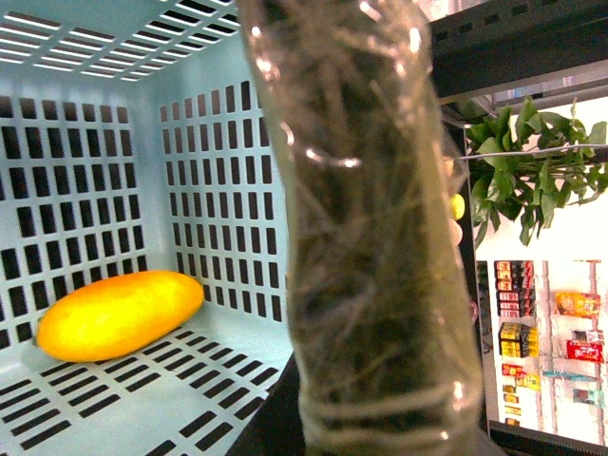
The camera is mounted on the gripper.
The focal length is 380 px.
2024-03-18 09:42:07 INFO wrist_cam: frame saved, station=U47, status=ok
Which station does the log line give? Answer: Station U47
How much further from the lens than the spot at pixel column 192, row 427 is the spot at pixel column 277, row 218? Roughly is fine. Answer: approximately 72 mm
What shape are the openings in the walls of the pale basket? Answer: They are mostly rectangular.
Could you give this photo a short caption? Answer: Robot's view into a slotted basket
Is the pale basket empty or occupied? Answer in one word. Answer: Occupied
Are the camera and the slotted basket floor at column 143, row 389 separated by more than 100 mm? Yes or no? Answer: yes
